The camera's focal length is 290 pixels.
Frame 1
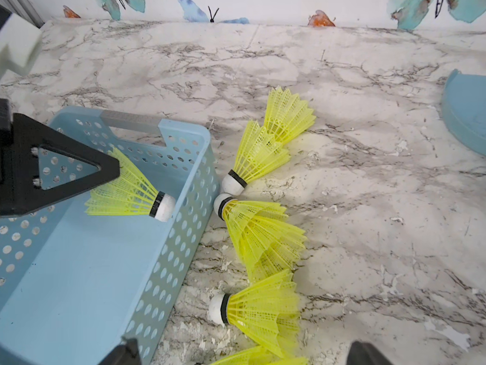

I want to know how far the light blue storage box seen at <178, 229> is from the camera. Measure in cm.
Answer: About 25.3cm
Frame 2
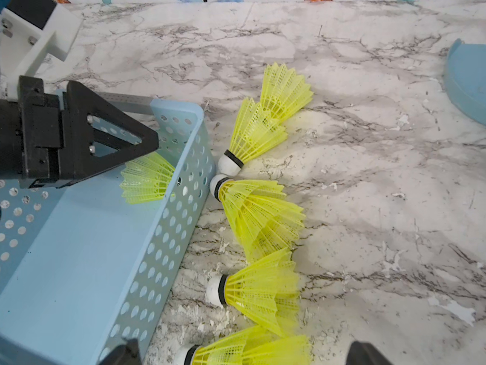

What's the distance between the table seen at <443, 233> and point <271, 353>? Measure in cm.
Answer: About 18.5cm
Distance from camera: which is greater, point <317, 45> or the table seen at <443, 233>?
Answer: Point <317, 45>
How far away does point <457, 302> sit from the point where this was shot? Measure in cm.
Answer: About 23.2cm
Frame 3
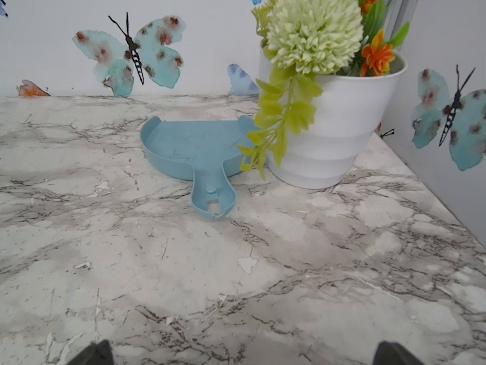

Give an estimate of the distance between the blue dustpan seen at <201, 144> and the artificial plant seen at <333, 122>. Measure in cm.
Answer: About 16.7cm
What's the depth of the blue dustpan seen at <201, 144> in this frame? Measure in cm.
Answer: About 34.7cm
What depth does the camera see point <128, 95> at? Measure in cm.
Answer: About 44.3cm
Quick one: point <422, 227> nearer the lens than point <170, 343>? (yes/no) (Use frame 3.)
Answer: No
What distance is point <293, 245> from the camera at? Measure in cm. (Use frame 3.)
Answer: About 24.3cm
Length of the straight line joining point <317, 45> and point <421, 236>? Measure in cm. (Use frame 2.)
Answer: About 27.7cm
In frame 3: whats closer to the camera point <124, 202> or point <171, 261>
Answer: Point <171, 261>
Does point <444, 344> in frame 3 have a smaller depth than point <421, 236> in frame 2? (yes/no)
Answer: Yes
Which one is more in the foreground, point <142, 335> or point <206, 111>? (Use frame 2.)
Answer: Point <142, 335>
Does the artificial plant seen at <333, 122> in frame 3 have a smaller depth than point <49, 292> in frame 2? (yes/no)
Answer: Yes
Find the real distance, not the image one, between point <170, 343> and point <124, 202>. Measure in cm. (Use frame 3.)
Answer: About 13.9cm
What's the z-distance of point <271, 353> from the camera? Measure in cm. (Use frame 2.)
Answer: About 19.8cm
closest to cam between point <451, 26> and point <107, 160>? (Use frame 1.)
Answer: Point <107, 160>
